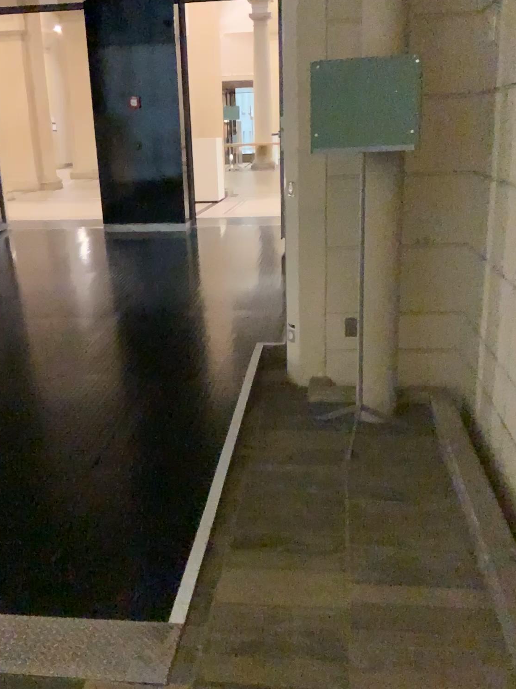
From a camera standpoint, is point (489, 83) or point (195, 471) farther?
point (489, 83)

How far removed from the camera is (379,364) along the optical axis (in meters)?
3.91

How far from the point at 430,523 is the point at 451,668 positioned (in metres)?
0.84

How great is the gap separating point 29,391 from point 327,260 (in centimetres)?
185

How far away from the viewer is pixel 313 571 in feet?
8.67

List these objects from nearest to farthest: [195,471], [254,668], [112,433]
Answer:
1. [254,668]
2. [195,471]
3. [112,433]

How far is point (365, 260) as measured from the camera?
148 inches

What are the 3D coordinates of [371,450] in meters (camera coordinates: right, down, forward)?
(0.56, 0.52, 3.63)

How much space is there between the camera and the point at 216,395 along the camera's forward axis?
411 cm

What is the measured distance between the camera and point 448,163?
414 centimetres

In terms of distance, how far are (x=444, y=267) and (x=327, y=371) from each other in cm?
90

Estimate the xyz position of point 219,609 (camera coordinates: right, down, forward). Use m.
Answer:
(-0.13, 0.88, 2.43)

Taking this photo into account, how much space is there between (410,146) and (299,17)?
36.1 inches

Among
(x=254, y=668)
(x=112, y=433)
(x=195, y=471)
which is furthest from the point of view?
(x=112, y=433)

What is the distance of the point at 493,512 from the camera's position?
3.01 metres

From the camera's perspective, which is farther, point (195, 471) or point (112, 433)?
point (112, 433)

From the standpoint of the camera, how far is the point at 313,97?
139 inches

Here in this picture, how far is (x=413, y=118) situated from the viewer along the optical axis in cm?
355

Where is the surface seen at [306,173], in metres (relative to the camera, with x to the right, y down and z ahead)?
(0.27, -0.97, 4.22)

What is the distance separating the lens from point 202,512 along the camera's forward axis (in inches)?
118

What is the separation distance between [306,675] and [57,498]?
4.62 feet

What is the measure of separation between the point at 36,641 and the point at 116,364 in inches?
94.4
